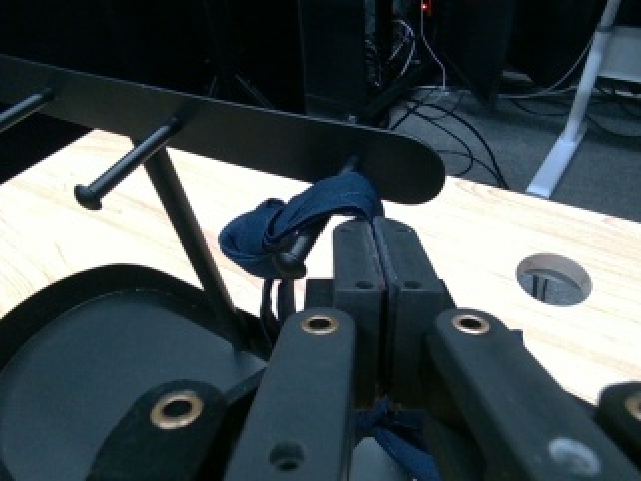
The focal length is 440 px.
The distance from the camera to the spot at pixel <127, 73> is 1.23 m.
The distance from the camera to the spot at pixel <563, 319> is 0.28 m.
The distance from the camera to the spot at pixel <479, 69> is 1.46 m.
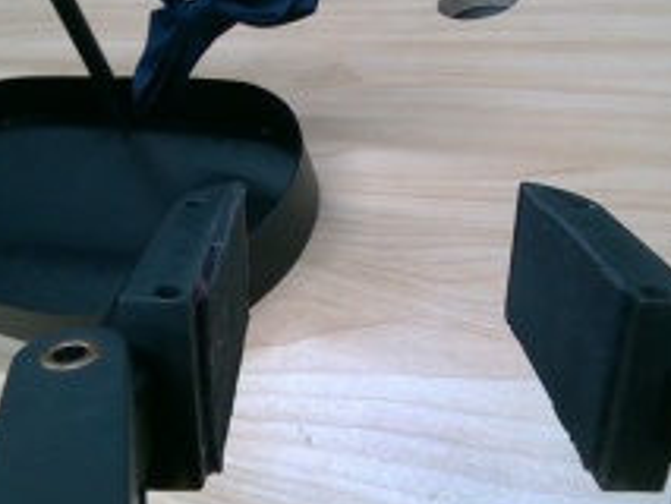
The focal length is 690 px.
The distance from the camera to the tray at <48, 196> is 0.36 m.
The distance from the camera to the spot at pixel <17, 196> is 0.37 m.
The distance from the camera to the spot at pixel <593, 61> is 0.34 m.
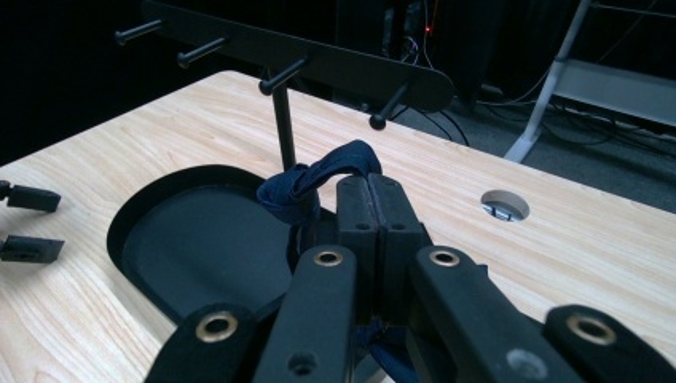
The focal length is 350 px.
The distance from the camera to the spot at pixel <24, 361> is 0.26 m.
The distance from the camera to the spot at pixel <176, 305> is 0.29 m.
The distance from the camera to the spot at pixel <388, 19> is 1.57 m.
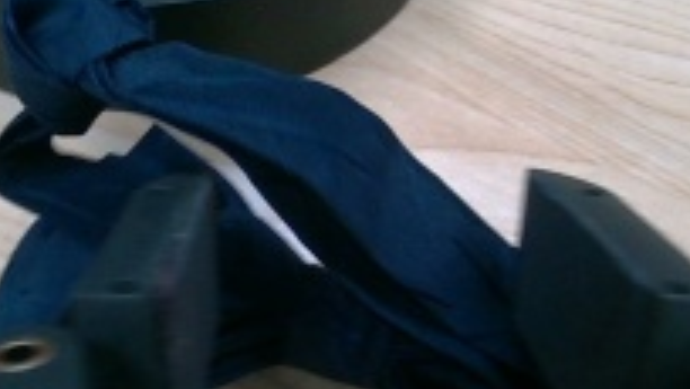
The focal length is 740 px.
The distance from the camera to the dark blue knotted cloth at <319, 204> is 0.10 m.
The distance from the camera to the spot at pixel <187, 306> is 0.08 m.
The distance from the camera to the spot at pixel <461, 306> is 0.10 m.
